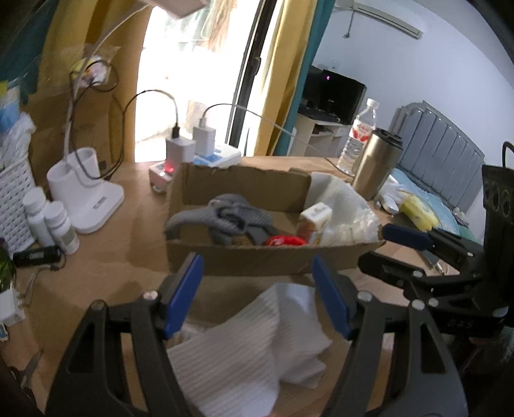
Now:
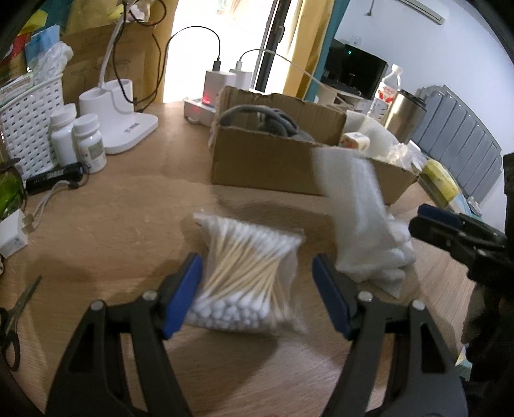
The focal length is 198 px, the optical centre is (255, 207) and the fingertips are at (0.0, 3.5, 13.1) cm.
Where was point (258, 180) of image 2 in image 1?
[213, 271]
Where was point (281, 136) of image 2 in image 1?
[224, 246]
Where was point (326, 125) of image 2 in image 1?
[289, 191]
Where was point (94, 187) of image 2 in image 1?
[72, 270]
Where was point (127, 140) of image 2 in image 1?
[96, 221]
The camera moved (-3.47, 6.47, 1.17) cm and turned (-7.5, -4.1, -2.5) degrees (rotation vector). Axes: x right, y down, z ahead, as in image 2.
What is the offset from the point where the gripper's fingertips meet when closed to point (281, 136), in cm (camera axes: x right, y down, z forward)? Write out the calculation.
Same point in image 1: (224, 246)
Lens distortion: small
Corrected for the turn = (224, 246) rotated by (7.5, 4.1, 2.5) degrees = (238, 218)
Shift in y = 218 - 136 = 82 px
Pixels from centre = 218 - 207 = 11 px
Depth = (focal length * move down - pixels from centre * move ahead) / shift = (198 * 6.47 - 11 * 1.17) / 82 = (1281.06 - 12.87) / 82 = 1268.19 / 82 = 15.5 cm
Right of the camera ~ 2.2 cm
Down from the camera ~ -5.9 cm
From the fingertips = (right, down, depth) - fingertips = (2.2, -5.9, 15.5) - (0.0, 3.5, 13.1) = (2.2, -9.4, 2.4) cm
Is that point where the fingertips would close? no
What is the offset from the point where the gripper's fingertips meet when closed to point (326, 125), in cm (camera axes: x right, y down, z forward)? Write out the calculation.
Same point in image 1: (289, 191)
Lens distortion: too large to triangulate
Depth ~ 26.7 cm
Right of the camera ~ 10.7 cm
Down from the camera ~ -12.3 cm
From the fingertips = (right, down, depth) - fingertips = (10.7, -12.3, 26.7) - (0.0, 3.5, 13.1) = (10.7, -15.8, 13.6) cm
Is that point where the fingertips would close? no
